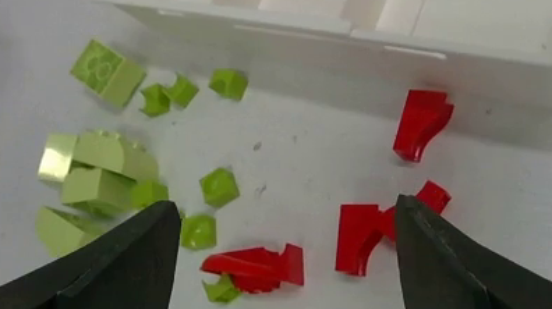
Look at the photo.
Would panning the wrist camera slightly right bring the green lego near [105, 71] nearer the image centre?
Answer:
No.
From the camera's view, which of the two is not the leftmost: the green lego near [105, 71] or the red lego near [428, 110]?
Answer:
The red lego.
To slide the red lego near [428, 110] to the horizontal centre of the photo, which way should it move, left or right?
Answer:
Left.
